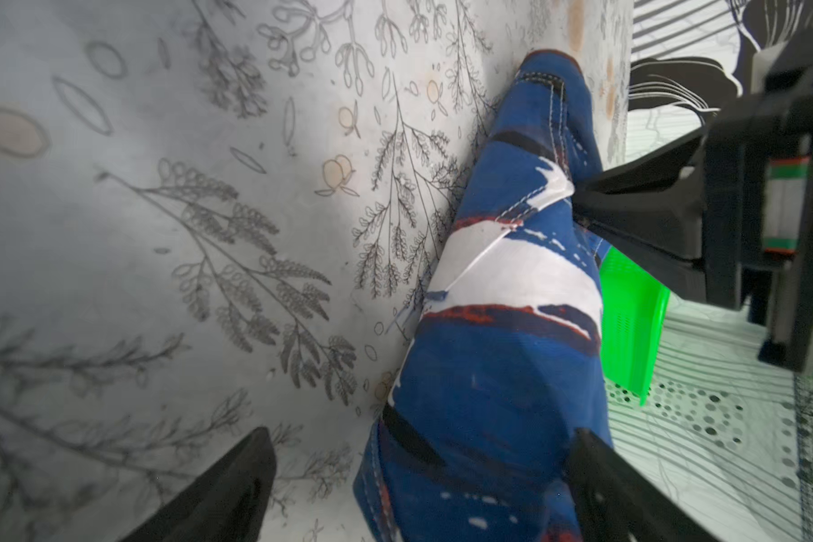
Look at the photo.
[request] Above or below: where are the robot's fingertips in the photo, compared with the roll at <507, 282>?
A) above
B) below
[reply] B)
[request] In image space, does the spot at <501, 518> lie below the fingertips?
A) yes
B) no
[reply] A)
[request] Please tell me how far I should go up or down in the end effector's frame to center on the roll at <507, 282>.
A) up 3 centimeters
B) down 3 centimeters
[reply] A)
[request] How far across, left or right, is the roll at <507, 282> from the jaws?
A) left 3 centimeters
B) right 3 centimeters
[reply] B)
